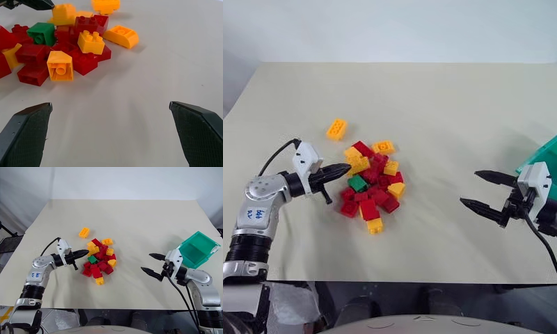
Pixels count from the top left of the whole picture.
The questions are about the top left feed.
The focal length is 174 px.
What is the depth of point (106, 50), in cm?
25.8
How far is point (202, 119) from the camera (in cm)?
7.2
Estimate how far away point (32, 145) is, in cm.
7.4
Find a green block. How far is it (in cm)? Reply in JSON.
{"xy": [41, 32], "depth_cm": 25.3}
